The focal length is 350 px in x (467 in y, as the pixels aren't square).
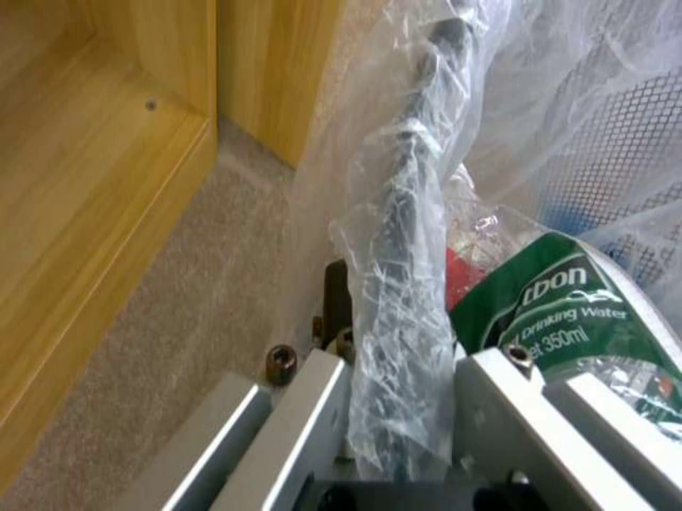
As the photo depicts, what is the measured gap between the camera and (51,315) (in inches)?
14.33

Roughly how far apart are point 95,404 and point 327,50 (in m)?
0.43

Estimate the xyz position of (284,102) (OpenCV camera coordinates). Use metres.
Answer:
(-0.081, -0.174, 0.518)

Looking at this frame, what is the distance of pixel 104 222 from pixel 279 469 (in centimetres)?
43.7

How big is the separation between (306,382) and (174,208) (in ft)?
1.55

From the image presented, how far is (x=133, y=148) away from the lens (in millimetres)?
447

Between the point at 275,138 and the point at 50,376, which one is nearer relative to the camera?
the point at 50,376

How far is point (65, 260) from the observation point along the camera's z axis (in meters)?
0.38

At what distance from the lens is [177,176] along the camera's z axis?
0.47m

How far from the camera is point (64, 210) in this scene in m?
0.40

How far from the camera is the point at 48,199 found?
1.303ft

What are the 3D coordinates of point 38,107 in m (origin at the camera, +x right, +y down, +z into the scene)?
(-0.373, -0.140, 0.427)

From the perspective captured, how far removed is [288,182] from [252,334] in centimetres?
20.8

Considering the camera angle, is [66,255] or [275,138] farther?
[275,138]

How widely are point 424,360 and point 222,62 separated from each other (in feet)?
1.71

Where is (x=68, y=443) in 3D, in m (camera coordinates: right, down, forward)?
(-0.316, 0.164, 0.401)

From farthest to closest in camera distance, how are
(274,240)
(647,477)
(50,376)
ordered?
1. (274,240)
2. (50,376)
3. (647,477)

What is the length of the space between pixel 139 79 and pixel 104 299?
23.2cm

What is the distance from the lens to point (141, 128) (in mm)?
457

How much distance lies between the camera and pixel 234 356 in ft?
1.59

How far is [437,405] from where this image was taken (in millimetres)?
96

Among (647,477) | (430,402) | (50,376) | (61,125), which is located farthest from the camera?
(61,125)

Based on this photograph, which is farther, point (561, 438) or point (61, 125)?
point (61, 125)
